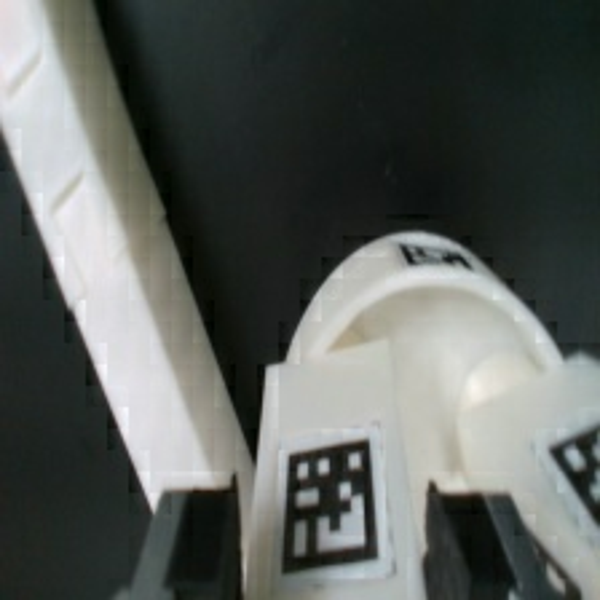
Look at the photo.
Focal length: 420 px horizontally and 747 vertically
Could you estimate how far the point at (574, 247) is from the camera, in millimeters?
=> Close to 145 millimeters.
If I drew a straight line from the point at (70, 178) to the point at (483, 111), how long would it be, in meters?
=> roughly 0.127 meters
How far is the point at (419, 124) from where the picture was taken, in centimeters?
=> 14.2 centimeters from the camera.
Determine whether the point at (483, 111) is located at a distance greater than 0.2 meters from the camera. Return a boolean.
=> False
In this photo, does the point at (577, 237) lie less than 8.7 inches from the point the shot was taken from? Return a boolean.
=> True
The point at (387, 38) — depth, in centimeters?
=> That's 13.8 centimeters.
